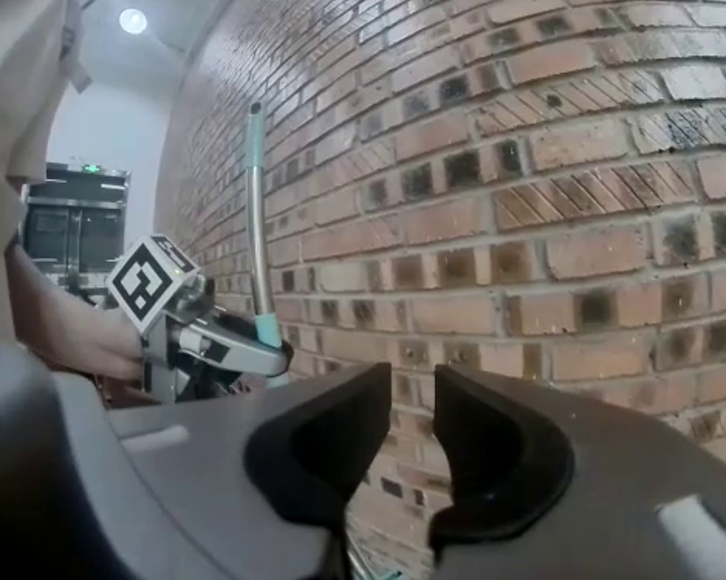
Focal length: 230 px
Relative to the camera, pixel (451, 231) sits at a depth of 269 millimeters.
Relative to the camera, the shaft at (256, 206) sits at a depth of 241 millimeters.
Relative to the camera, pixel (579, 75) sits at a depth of 123 millimeters.
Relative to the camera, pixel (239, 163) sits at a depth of 678 millimeters.
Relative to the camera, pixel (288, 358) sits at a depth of 248 millimeters.
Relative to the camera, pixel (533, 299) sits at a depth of 217 millimeters.
